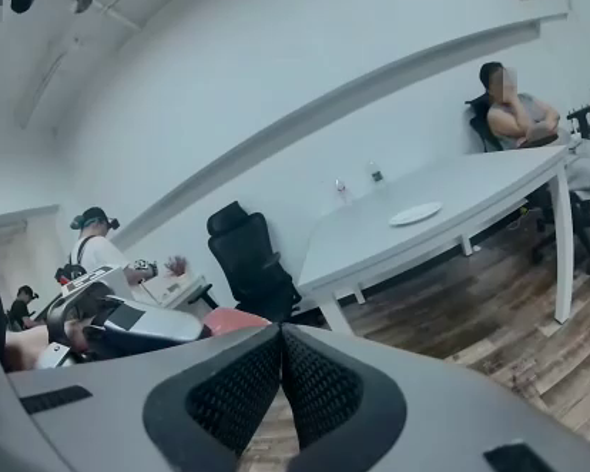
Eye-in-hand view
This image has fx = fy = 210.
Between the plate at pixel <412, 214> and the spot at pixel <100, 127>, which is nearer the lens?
plate at pixel <412, 214>
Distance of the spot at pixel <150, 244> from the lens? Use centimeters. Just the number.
177.8
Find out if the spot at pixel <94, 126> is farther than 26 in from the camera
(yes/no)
Yes.
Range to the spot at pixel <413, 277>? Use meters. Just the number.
1.575
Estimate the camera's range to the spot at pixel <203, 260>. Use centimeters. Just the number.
174.7
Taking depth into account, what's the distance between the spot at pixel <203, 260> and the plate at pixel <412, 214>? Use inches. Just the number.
63.8
